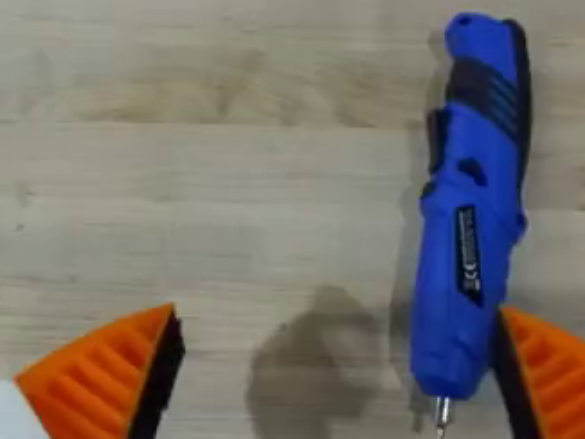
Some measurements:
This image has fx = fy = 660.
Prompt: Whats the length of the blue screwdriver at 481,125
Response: It comes to about 20.1 centimetres.

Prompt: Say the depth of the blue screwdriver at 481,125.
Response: Around 34.0 centimetres.

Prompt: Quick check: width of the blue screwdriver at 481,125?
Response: My estimate is 5.1 centimetres.

